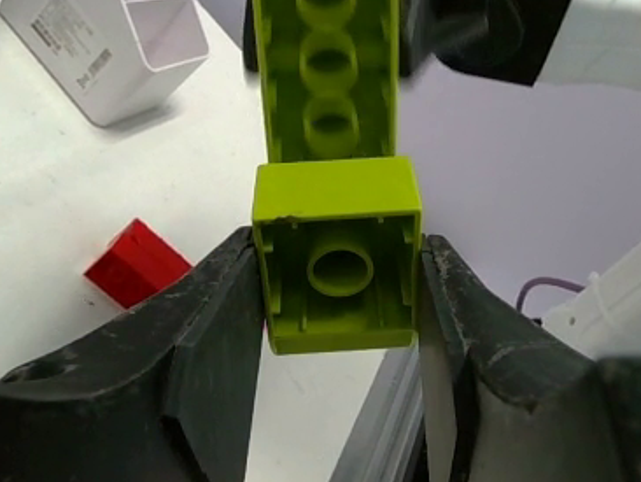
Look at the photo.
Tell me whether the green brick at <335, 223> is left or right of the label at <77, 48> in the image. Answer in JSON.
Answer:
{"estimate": "right"}
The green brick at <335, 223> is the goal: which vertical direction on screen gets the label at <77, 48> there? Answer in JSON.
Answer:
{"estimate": "down"}
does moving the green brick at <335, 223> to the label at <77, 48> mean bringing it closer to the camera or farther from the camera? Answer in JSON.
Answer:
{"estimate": "farther"}
